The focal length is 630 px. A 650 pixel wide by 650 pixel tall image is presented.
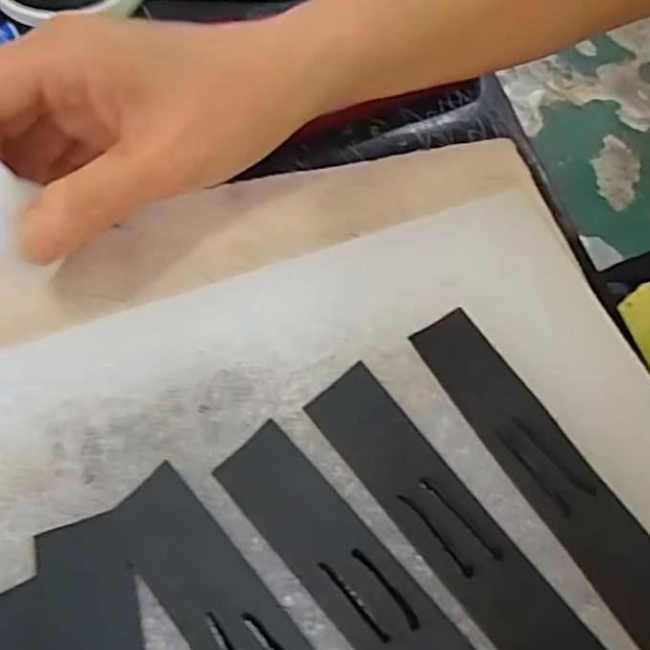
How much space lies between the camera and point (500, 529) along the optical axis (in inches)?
7.94

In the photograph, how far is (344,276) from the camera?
0.243 metres

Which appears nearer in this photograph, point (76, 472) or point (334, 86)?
point (76, 472)

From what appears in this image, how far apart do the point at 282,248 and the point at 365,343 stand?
67mm

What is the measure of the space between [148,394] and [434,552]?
107 mm

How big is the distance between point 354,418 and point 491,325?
6.5cm

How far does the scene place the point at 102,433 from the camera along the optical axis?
21.0 cm

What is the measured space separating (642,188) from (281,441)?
1.401 m

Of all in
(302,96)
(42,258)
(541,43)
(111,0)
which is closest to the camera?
(42,258)

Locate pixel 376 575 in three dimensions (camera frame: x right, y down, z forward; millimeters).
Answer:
(16, 76, 193)

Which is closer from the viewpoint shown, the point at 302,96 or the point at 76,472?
the point at 76,472

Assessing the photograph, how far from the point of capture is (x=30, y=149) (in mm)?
231

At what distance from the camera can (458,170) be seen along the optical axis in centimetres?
30.1

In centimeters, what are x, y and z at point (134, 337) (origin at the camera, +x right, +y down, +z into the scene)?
(-6.8, 0.4, 22.6)

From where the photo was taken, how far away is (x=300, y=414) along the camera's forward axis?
21.6cm

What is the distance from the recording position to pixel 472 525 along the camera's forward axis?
0.661 feet

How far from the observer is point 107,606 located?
0.186 m

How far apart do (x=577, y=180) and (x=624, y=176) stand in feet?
0.363

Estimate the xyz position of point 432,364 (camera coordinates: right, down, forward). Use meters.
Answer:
(0.039, 0.014, 0.226)

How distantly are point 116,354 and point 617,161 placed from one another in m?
1.419

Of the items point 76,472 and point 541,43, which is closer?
point 76,472

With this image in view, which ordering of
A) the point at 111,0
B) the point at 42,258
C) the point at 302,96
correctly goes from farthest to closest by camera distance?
the point at 111,0, the point at 302,96, the point at 42,258

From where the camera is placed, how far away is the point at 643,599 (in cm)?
19.4
